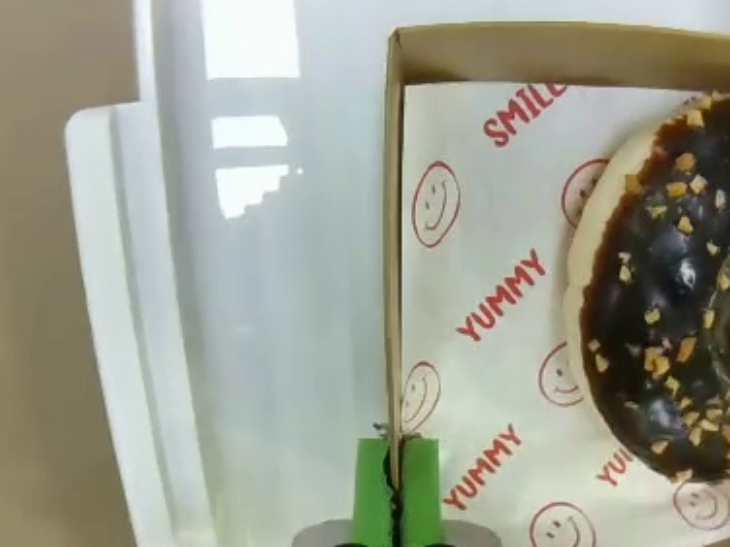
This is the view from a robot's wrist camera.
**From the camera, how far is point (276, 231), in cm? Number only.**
15.3

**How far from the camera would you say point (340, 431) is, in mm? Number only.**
166

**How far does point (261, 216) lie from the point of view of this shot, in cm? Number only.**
15.1

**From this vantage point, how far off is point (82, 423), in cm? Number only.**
17.2

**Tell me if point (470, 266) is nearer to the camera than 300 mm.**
Yes

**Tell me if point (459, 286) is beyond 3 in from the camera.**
Yes

